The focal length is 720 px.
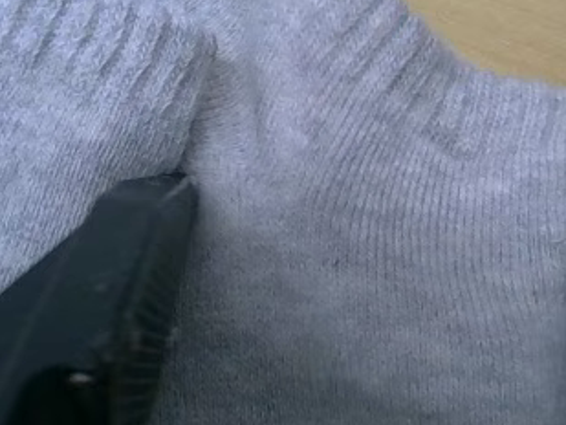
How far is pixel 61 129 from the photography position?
0.303 ft

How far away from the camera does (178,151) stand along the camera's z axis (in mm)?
96

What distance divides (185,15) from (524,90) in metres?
0.051

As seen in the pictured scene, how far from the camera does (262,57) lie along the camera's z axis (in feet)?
0.331

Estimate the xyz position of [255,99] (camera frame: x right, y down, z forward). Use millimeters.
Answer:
(-4, -15, 100)

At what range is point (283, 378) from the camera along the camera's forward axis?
0.092 m

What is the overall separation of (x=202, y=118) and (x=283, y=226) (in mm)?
19

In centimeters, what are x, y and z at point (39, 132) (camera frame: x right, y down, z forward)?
(-3.0, -1.0, 9.2)

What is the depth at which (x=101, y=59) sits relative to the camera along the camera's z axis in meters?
0.093

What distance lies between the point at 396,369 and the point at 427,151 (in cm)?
2.9

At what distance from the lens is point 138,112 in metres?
0.093

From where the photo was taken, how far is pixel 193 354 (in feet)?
0.305

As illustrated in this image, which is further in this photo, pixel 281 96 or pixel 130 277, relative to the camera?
pixel 281 96

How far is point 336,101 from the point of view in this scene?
96 millimetres

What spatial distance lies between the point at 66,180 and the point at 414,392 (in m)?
0.051

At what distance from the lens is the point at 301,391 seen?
3.60 inches

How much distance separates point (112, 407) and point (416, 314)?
0.139 ft

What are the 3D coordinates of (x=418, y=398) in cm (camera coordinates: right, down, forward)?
(1.7, 2.3, 9.0)

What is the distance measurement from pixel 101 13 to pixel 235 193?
1.13 inches
